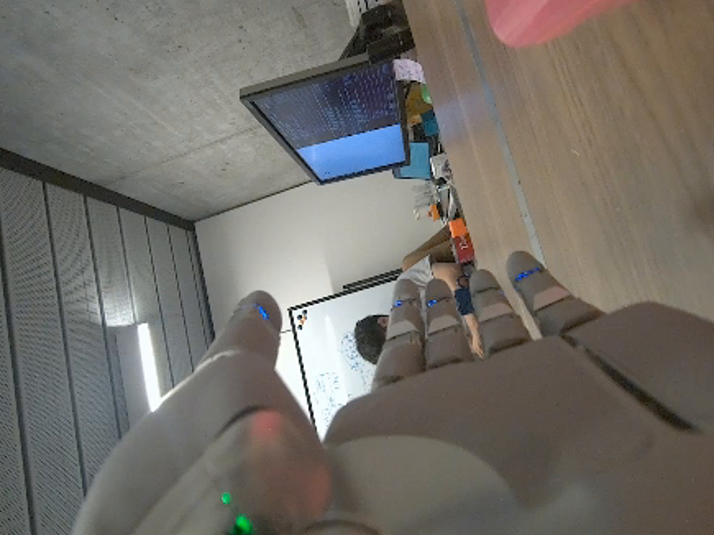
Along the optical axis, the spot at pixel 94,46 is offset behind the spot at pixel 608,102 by 3.3 feet.
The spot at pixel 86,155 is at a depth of 5.4 feet.
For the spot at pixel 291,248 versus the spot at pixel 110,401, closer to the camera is the spot at pixel 110,401.
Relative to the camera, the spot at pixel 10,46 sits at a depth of 3.6 feet.
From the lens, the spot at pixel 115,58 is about 4.0 feet away.
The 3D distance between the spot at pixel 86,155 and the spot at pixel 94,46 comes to 2.2 feet.
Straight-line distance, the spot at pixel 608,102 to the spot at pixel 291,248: 7.8 feet.
